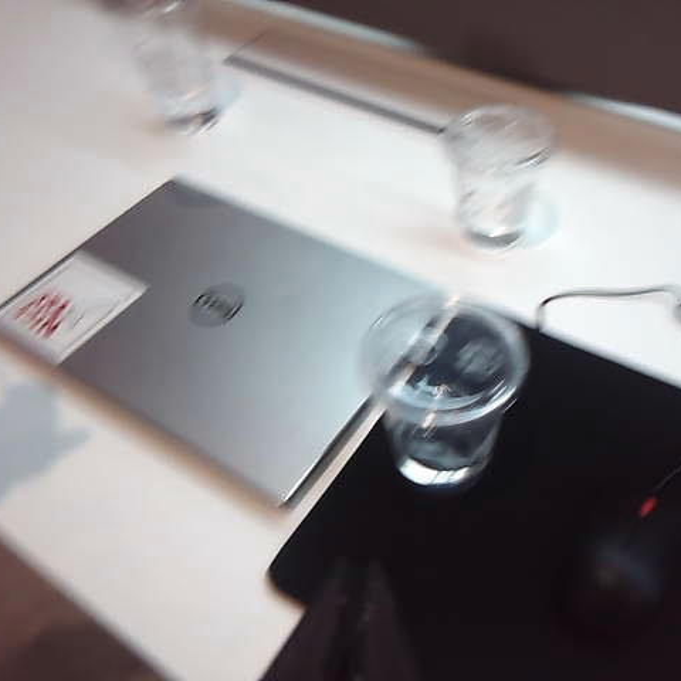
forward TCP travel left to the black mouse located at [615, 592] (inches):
7.3
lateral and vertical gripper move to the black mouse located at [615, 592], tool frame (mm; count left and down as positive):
-117, 242
